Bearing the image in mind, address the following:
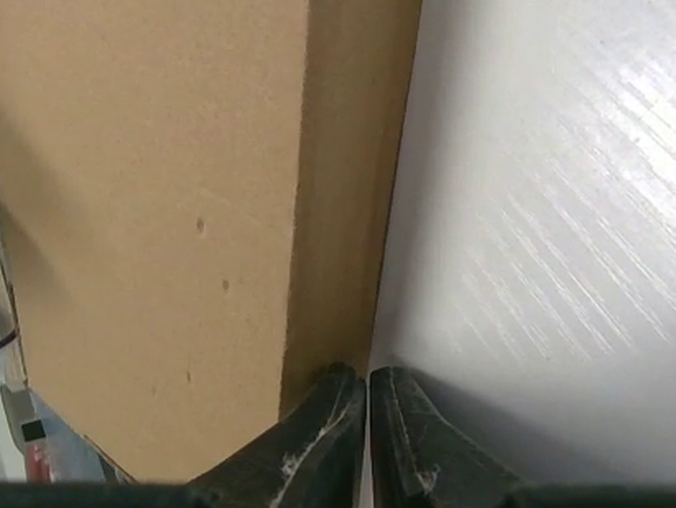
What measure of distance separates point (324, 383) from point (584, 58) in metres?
0.072

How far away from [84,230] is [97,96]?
1.60 inches

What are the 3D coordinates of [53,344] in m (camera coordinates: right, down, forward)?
(-0.094, 0.030, 0.217)

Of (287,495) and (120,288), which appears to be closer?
(287,495)

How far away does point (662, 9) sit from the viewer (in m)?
0.085

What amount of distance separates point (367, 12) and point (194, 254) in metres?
0.063

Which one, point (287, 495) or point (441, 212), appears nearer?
point (287, 495)

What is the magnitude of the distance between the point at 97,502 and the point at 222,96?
0.328ft

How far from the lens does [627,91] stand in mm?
91

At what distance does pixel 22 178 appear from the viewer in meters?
0.198

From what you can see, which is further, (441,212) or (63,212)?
(63,212)

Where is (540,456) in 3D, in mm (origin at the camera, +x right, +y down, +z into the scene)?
(37, 37, 115)

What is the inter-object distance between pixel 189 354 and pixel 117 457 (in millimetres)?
73

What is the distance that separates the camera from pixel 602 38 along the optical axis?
0.094 m

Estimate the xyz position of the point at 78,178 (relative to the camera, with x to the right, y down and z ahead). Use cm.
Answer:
(-6.6, -1.9, 17.1)

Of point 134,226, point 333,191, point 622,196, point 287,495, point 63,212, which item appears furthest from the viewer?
point 63,212

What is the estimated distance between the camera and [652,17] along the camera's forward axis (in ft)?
0.285

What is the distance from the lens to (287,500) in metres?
0.068

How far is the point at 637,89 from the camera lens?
3.54 inches

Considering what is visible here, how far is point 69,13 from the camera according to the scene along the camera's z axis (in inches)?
5.98

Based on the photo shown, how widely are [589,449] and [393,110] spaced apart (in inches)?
2.81

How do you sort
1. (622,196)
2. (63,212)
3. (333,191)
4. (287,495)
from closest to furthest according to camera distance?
(287,495)
(622,196)
(333,191)
(63,212)

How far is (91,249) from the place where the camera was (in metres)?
0.178
